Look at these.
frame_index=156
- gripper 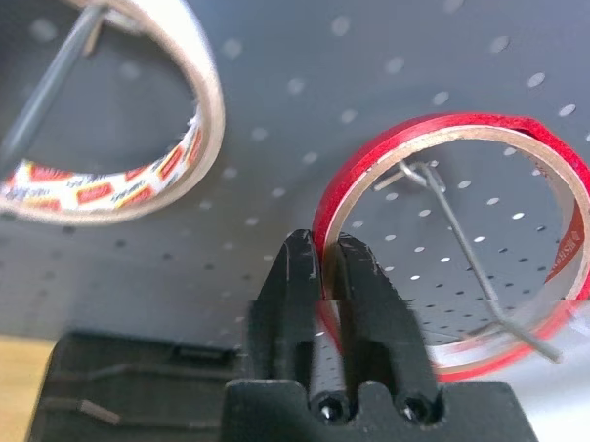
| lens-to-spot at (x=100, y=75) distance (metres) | 0.126 |
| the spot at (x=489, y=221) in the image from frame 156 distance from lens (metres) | 0.225 |
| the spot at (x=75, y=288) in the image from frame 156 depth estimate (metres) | 0.227 |
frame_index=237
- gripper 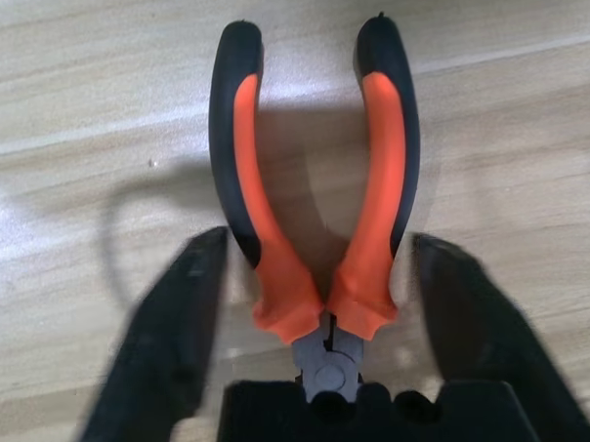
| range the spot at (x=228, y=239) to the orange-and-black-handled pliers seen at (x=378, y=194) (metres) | 0.048 |
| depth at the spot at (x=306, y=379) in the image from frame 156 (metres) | 0.077 |
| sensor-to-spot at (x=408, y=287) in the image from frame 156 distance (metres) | 0.272 |
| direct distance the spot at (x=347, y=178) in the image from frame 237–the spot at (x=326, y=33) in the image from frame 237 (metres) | 0.045 |
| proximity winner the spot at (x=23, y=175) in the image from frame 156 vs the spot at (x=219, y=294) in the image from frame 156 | spot at (x=23, y=175) in the image from frame 156 |
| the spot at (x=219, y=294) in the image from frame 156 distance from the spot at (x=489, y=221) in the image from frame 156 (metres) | 0.170 |
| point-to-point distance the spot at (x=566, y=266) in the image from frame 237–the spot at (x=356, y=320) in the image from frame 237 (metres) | 0.074 |
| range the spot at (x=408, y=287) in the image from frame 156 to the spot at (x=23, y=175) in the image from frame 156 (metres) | 0.231 |
